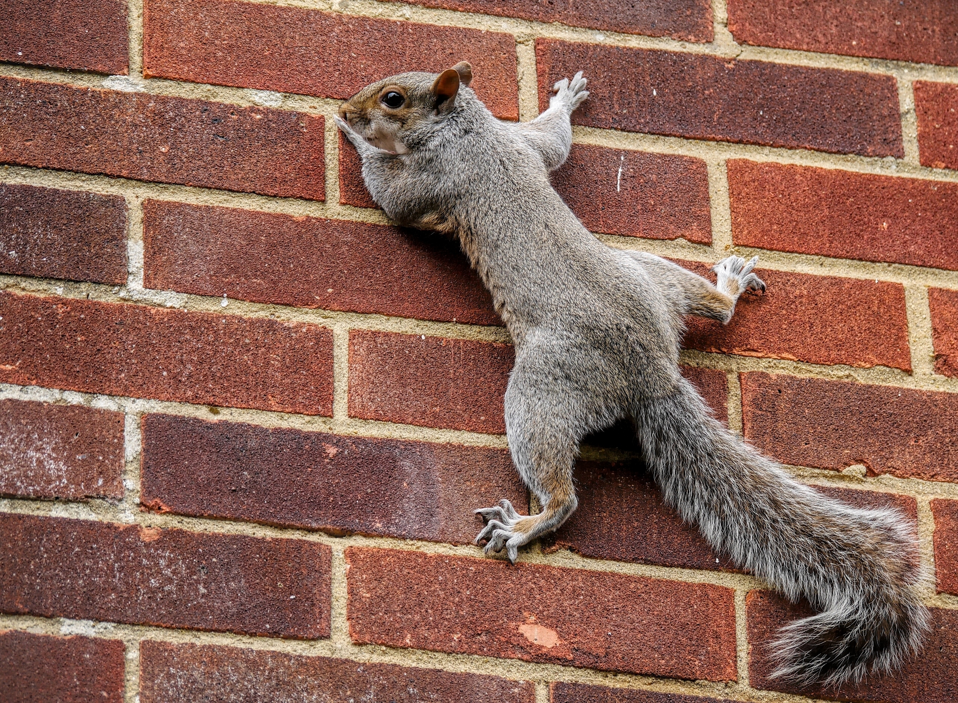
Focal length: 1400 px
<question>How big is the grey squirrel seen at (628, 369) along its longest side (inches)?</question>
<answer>That's around 17.3 in.</answer>
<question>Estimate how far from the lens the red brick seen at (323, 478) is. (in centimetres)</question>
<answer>About 76.5 cm.</answer>
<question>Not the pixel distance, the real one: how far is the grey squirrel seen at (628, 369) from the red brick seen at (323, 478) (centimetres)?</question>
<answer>About 18.1 cm.</answer>
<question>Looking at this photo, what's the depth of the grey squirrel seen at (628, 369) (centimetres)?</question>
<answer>Maybe 79.0 cm.</answer>
